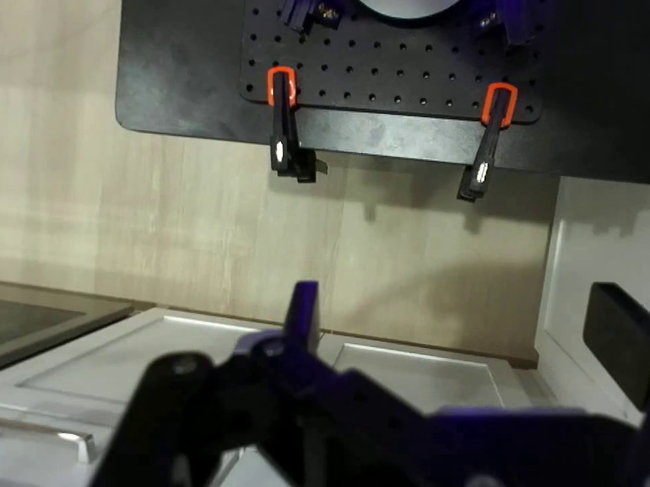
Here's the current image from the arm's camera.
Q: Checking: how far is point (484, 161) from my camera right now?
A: 45.1 cm
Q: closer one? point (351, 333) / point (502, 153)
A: point (502, 153)
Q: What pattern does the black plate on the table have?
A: It has a regular grid of small round holes.
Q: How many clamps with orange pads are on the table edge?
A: There are two of them.
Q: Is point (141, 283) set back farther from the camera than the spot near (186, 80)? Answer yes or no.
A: yes
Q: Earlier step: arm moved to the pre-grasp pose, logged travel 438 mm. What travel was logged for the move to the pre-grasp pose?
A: The logged travel was 438 mm.
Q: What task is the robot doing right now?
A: I can't tell from this frame, as it only shows a clamped-down plate at the table edge and no object clearly being handled.
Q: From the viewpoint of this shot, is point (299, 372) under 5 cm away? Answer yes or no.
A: no
